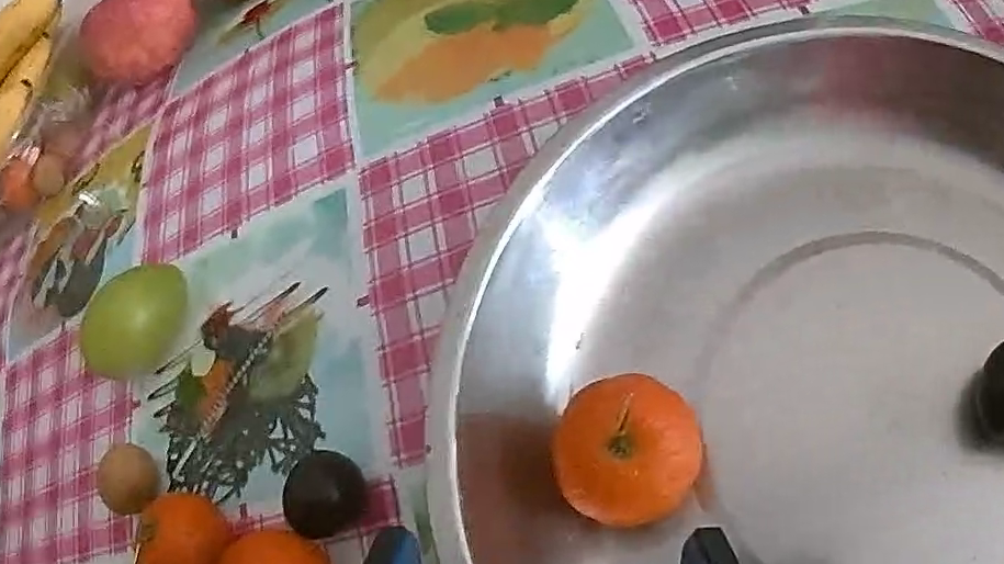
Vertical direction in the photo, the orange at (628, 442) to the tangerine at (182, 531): down.
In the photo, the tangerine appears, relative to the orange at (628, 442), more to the left.
